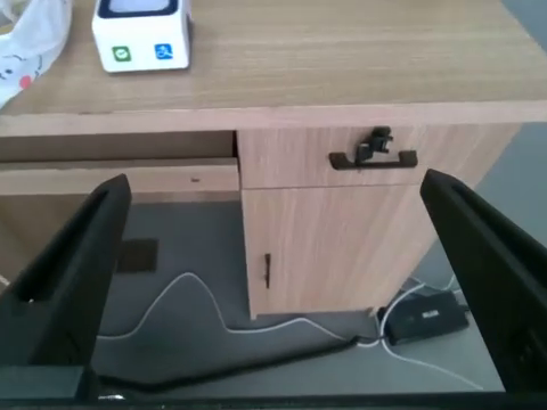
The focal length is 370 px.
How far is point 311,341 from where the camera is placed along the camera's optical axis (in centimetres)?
95.4

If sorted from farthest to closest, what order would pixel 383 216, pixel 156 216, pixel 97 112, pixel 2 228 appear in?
pixel 156 216 > pixel 2 228 > pixel 383 216 > pixel 97 112

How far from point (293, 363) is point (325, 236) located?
458mm

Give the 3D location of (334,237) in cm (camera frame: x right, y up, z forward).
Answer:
(10.0, -5.3, 62.5)

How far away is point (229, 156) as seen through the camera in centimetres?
46.1

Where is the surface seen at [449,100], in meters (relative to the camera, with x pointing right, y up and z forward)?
(0.178, 0.106, 0.389)

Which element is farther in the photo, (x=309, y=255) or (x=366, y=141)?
(x=309, y=255)

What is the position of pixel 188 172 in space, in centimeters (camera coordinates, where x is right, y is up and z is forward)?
(-10.4, 4.0, 44.9)

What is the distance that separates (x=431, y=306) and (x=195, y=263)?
639 millimetres

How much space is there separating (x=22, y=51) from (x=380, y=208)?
0.473m

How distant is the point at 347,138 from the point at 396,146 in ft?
0.215

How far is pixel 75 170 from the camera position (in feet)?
1.416

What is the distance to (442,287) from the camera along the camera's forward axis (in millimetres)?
1072

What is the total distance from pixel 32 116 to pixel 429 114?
40.1 cm

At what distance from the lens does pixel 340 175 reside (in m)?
0.475

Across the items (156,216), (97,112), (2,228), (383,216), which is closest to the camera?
(97,112)

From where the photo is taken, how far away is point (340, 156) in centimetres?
43.9

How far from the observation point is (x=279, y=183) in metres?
0.481

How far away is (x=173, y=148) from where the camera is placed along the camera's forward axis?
440 millimetres

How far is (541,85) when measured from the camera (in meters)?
0.412

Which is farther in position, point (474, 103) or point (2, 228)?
point (2, 228)

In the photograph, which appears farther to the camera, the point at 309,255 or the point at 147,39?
the point at 309,255

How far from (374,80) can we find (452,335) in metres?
0.834
